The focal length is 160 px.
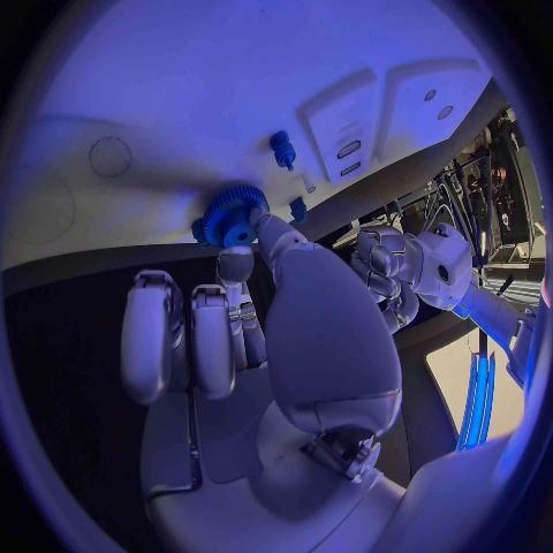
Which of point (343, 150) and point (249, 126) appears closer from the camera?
point (249, 126)

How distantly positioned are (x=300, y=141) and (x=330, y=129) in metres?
0.02

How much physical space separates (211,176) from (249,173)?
3.0 centimetres

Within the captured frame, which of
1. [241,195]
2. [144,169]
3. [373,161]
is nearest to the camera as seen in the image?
[144,169]

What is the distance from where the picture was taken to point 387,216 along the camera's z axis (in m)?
1.20

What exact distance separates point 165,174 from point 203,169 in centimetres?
2.5

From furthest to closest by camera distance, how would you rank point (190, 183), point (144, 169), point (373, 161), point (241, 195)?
1. point (373, 161)
2. point (241, 195)
3. point (190, 183)
4. point (144, 169)

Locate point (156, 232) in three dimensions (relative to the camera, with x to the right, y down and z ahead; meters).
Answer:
(-0.106, -0.032, 0.116)

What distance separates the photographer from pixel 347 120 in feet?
0.25

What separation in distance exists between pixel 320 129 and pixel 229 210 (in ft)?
0.27

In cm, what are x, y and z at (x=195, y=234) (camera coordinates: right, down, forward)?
(-7.4, -3.3, 13.7)

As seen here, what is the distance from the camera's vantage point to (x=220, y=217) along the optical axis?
0.396 feet

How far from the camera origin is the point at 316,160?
123mm

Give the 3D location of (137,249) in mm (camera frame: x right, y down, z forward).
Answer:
(-151, -24, 134)

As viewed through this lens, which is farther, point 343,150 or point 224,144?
point 343,150

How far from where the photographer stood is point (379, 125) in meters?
0.09

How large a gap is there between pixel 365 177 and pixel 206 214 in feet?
0.73

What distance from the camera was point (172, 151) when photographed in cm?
6.2

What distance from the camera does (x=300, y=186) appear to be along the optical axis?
15.8 centimetres

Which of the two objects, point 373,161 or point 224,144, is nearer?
point 224,144

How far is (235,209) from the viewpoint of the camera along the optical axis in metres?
0.12

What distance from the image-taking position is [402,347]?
1.88m

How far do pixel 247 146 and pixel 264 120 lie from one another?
1.9 centimetres
